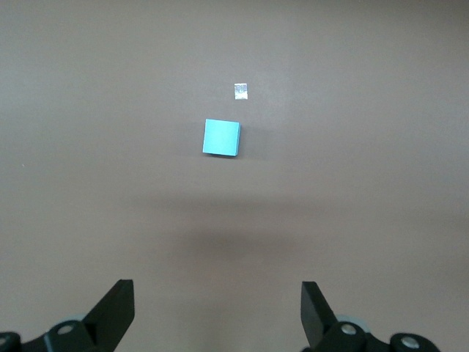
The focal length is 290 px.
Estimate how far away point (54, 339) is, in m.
0.099
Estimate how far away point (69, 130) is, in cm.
57.9
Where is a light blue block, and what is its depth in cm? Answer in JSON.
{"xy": [222, 133], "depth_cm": 53.7}
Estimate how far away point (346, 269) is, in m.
0.601
